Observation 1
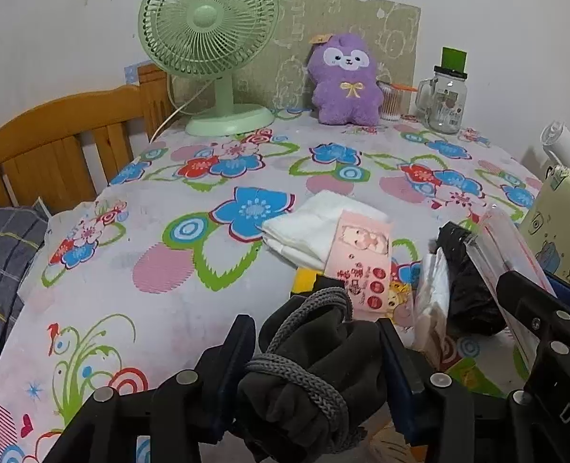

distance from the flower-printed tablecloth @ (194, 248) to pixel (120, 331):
9.6 centimeters
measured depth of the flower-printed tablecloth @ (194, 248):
24.3 centimeters
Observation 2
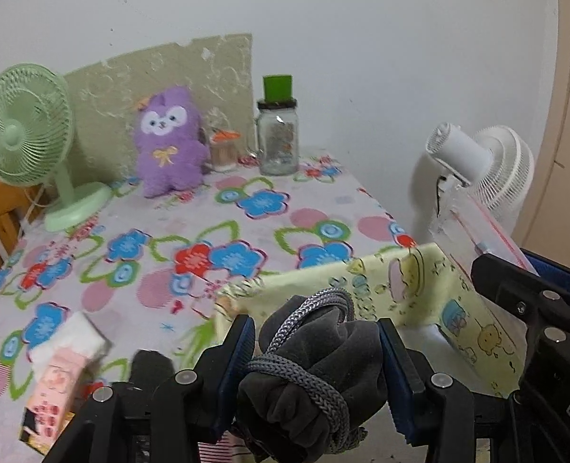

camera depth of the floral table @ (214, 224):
41.2 centimeters
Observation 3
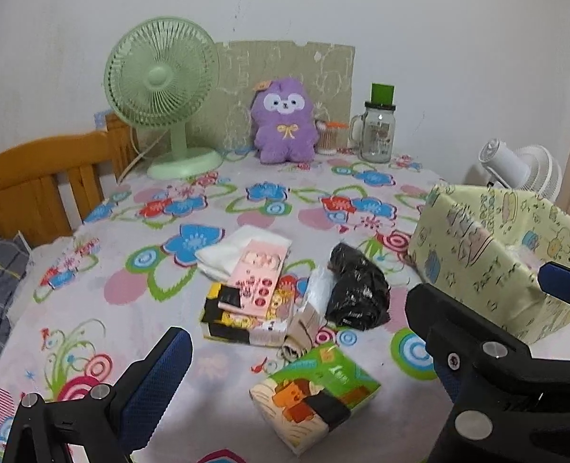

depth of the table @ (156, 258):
32.9 centimeters
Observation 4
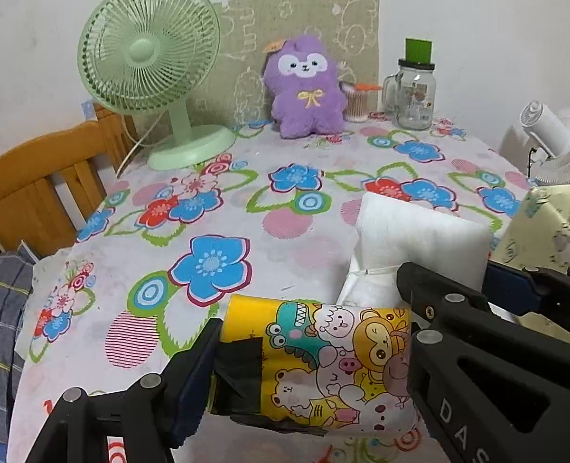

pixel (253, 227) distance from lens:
31.3 centimeters
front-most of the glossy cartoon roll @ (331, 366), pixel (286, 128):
the glossy cartoon roll @ (331, 366)
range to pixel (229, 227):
31.8 centimeters
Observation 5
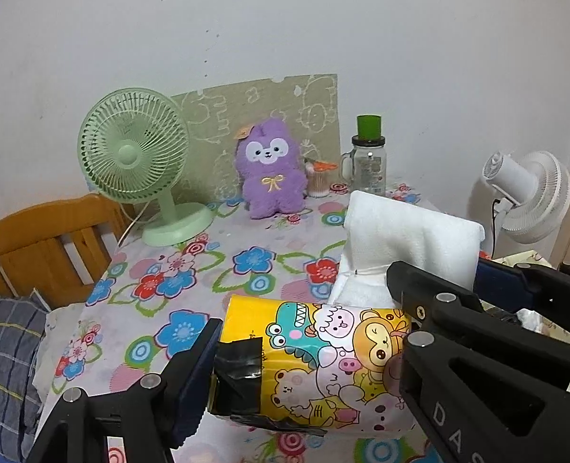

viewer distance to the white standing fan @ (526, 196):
59.5 centimeters
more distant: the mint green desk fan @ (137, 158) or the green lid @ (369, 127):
the green lid
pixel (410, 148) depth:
71.5 centimeters
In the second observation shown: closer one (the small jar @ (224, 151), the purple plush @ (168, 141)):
the purple plush
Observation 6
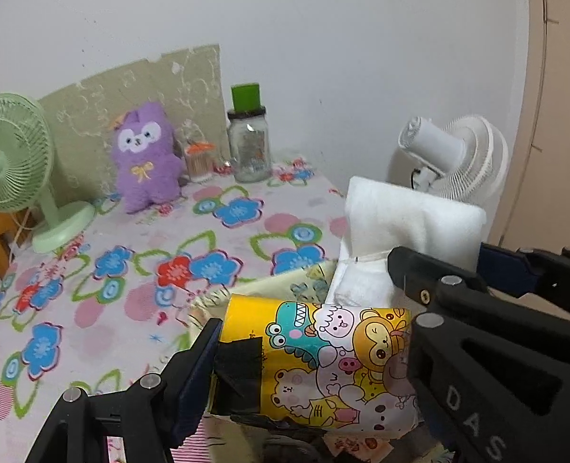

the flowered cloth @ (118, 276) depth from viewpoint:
36.0 centimeters
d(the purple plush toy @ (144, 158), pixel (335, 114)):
45.1 centimeters
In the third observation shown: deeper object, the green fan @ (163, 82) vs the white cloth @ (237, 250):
the green fan
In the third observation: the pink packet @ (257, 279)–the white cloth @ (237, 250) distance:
5.8 centimeters
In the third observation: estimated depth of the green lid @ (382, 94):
57.1 centimeters
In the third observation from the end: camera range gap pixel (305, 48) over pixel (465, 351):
42.6 centimeters
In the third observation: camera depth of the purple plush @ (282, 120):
59.3 centimeters
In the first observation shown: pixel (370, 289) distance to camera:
16.0 centimeters
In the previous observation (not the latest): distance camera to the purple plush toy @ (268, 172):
59.1 centimeters
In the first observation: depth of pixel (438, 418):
5.6 centimeters
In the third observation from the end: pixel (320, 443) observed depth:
14.2 centimeters
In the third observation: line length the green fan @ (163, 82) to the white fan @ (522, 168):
92.1 centimeters
